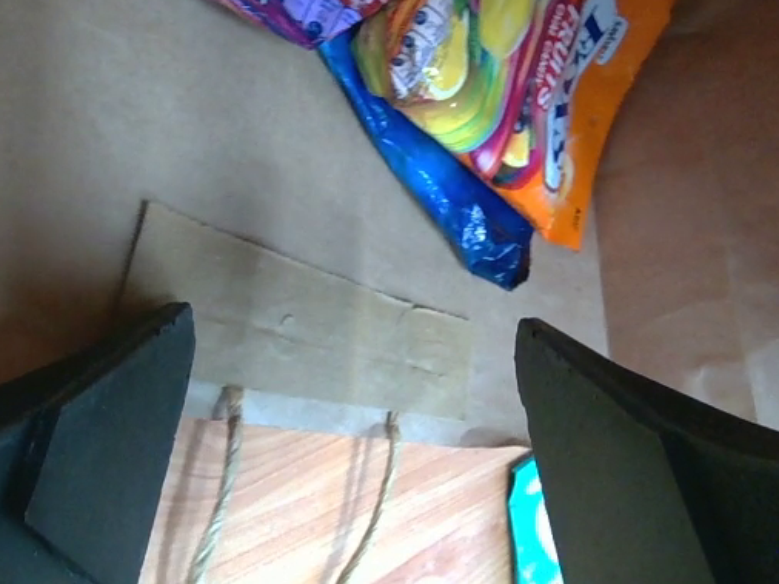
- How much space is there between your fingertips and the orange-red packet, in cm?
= 12.6
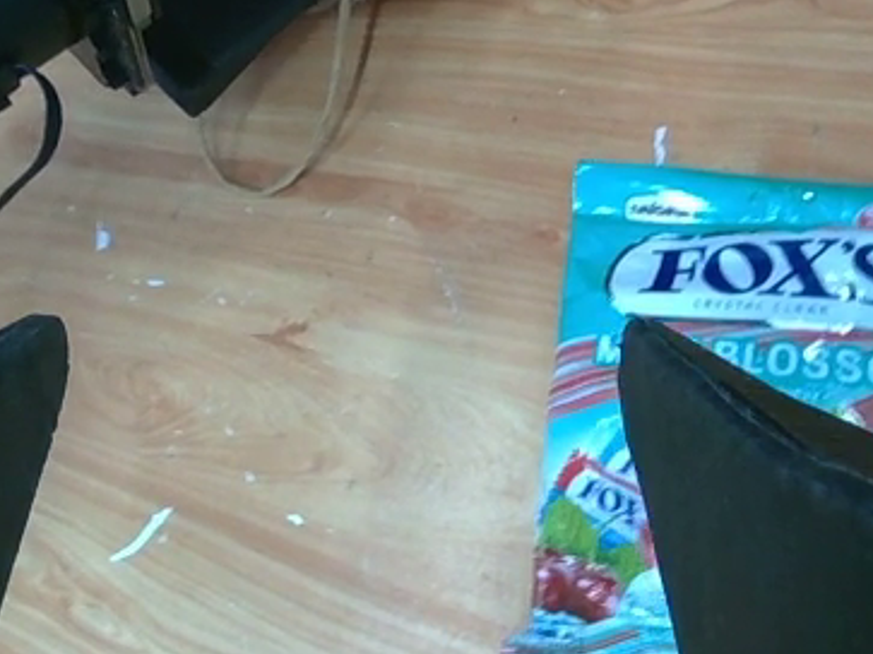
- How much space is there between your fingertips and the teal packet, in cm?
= 18.7
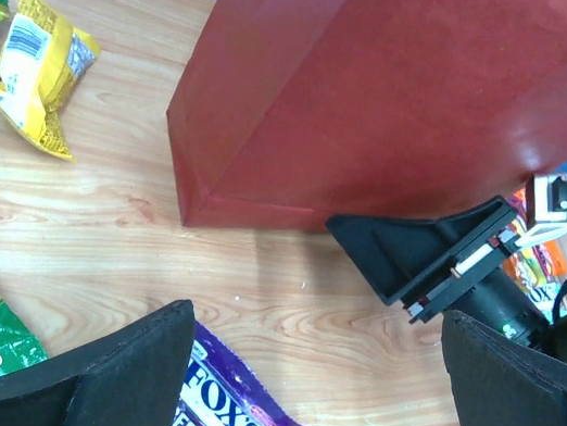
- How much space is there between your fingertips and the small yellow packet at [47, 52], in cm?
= 27.2
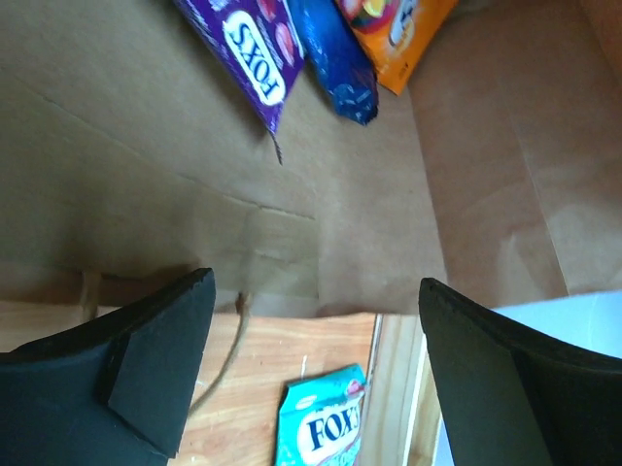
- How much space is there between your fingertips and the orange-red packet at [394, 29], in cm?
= 16.5
